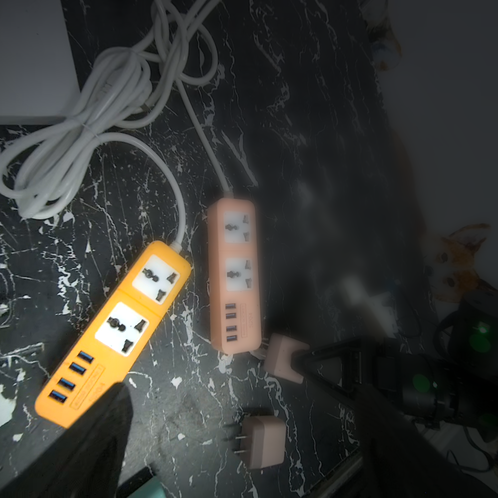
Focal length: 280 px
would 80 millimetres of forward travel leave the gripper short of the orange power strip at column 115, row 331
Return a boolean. True
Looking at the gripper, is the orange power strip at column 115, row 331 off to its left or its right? Left.
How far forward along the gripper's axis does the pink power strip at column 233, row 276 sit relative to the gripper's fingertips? 193 millimetres.
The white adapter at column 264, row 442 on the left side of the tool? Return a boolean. False
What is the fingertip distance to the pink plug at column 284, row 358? 233 millimetres.
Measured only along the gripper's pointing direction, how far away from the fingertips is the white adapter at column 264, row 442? 114 millimetres.
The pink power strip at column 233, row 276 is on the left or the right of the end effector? Left.
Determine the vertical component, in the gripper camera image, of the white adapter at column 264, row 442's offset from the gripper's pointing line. Down: 223 millimetres.
